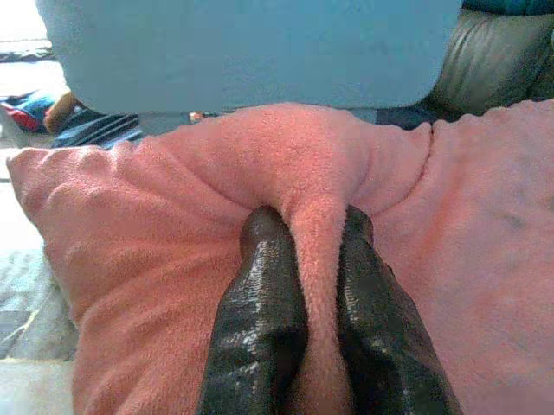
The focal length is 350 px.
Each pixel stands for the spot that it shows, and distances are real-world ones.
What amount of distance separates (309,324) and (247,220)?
0.133 feet

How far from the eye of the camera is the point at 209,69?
0.25m

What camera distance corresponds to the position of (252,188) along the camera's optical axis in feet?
0.32

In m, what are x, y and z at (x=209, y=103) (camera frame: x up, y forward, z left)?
(0.078, 0.258, 0.052)

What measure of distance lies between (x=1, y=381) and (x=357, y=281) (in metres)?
0.77

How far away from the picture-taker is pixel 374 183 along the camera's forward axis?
0.11 metres

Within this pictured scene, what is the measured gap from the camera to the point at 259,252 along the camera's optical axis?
7.0cm

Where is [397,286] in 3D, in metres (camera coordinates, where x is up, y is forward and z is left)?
(-0.015, 0.066, -0.022)

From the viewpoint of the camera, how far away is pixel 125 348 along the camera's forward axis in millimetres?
91

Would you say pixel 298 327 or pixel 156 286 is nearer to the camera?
pixel 298 327

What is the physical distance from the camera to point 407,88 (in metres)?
0.29

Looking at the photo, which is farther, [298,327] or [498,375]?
[498,375]

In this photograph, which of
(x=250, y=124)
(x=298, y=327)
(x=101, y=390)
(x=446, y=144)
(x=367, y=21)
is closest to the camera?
(x=298, y=327)

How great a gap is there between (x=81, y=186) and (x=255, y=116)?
0.07 meters

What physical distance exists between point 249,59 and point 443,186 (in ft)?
0.58

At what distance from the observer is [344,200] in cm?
7.9

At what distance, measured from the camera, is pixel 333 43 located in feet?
0.85

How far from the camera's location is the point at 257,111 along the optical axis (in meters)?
0.11

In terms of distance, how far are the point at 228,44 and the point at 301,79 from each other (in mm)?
60

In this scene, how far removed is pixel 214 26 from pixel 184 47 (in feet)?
0.08

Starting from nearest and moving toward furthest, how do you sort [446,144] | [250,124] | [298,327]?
[298,327]
[250,124]
[446,144]

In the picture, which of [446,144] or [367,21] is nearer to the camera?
[446,144]

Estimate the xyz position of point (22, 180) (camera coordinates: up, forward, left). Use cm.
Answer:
(1.1, 13.2, 9.8)
